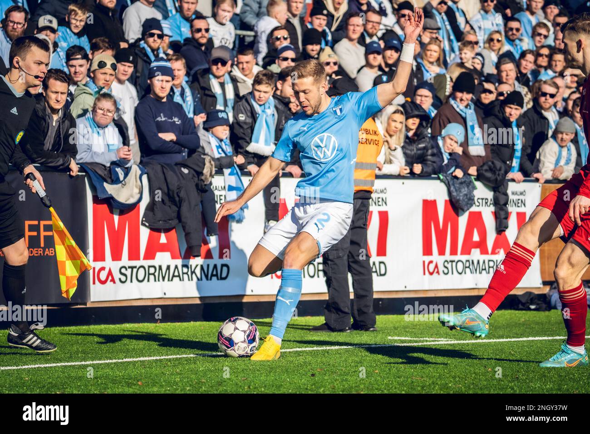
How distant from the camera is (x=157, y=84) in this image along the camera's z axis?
11164 millimetres

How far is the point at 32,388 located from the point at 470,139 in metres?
9.48

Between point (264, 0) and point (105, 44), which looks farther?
point (264, 0)

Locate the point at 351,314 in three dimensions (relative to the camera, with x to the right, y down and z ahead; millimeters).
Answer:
(779, 1331, 11062)

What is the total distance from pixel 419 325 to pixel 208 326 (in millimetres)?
2817

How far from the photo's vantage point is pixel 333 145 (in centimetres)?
748

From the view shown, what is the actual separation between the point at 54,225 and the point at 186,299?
280 cm

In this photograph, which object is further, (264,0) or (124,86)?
(264,0)

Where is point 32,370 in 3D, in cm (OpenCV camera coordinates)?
(-222, 130, 686)

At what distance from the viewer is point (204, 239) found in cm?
1112

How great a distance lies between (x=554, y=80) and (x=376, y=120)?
579cm

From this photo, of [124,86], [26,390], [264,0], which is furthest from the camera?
[264,0]

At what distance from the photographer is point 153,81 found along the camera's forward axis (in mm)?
11180

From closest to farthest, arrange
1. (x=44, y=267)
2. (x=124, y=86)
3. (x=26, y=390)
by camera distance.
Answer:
(x=26, y=390) < (x=44, y=267) < (x=124, y=86)

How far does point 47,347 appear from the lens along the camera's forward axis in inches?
317

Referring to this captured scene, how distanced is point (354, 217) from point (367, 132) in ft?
3.51

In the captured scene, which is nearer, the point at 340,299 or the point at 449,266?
the point at 340,299

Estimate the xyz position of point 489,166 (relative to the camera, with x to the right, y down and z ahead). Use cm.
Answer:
(318, -82, 1320)

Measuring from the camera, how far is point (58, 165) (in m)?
10.0

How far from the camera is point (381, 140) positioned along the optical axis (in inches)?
397

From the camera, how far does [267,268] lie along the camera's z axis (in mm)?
7523

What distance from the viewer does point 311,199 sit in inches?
296

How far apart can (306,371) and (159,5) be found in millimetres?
9023
